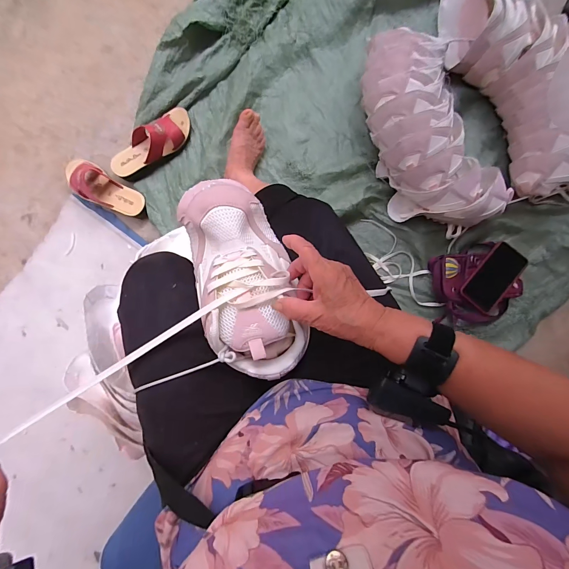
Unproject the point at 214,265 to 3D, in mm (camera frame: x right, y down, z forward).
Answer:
(-82, -22, 365)

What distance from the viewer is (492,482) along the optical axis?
0.643 ft

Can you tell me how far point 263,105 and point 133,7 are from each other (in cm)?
44.5

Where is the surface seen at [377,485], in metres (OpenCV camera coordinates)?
(0.062, 0.135, 0.208)

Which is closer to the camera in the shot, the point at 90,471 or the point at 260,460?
the point at 260,460

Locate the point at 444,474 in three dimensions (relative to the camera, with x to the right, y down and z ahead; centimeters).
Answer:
(10.5, 12.6, 20.5)

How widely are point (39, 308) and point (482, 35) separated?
119.1 centimetres

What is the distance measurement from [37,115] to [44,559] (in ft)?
3.608

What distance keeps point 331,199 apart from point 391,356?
525mm

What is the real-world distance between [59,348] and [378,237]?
0.837 meters

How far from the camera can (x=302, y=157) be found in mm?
763

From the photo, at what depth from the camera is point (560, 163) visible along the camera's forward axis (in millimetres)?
625

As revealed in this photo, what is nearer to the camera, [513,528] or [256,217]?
[513,528]

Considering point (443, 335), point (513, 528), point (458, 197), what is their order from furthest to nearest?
point (458, 197), point (443, 335), point (513, 528)

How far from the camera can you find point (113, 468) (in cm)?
75.8

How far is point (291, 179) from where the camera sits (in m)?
0.765

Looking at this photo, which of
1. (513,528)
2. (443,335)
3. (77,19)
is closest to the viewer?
(513,528)

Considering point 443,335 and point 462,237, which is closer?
point 443,335

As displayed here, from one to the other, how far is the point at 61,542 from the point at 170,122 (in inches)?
41.15

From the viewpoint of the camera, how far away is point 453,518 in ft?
0.580

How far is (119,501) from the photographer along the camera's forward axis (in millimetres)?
743

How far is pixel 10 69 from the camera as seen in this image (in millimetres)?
836

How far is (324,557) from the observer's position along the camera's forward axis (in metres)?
0.174
